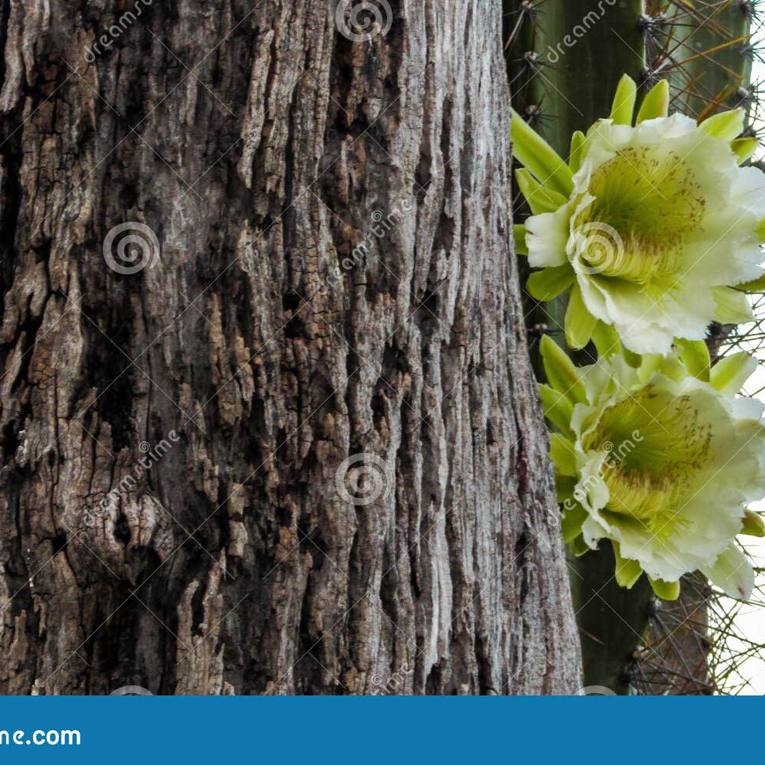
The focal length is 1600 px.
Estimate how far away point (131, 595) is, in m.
0.629
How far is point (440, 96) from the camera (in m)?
0.682
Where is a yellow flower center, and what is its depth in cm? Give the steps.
Pixel: (654, 453)
Endpoints: (638, 518), (669, 393)
Span in pixels = √((669 - 638)² + (518 - 393)²) = 129 px
Actual span ≈ 6.3 cm
Depth = focal length · actual span / span in pixels = 1600 · 6.3 / 129 = 78.1 cm
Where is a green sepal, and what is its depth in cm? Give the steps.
Pixel: (538, 156)
Endpoints: (510, 110), (569, 194)
Span in pixels = √((569 - 510)² + (194 - 110)²) = 103 px
Actual span ≈ 4.9 cm
Depth = focal length · actual span / span in pixels = 1600 · 4.9 / 103 = 76.1 cm
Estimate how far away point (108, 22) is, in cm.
64.7
